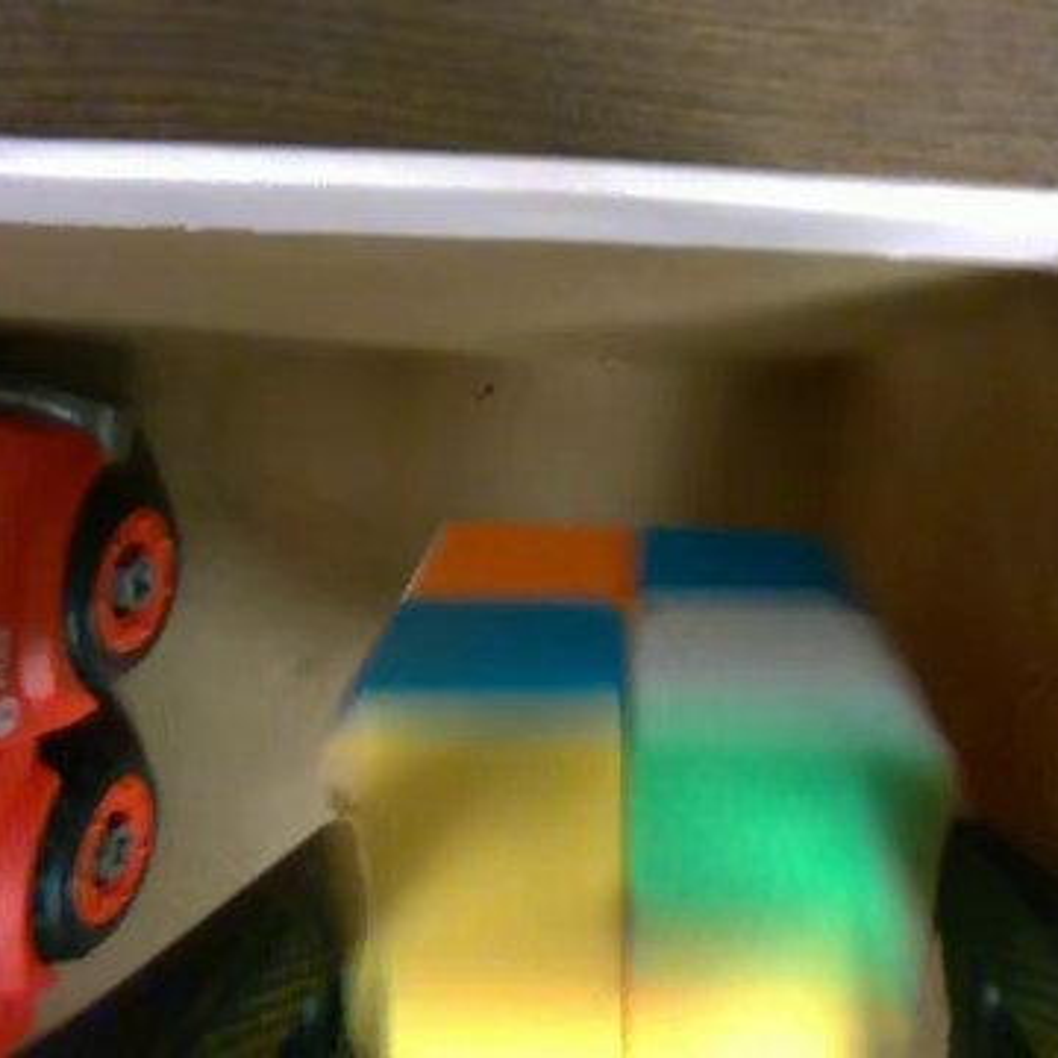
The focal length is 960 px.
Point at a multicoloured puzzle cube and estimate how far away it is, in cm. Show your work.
Pixel: (639, 753)
Edges: (342, 790), (950, 790)
Span in pixels = 950 - 342 = 608 px
Real span ~ 4.9 cm
Depth = focal length * real span / span in pixels = 960 * 4.9 / 608 = 7.7 cm
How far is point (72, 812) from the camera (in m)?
0.14
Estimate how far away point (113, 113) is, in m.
0.16
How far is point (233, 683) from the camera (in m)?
0.17
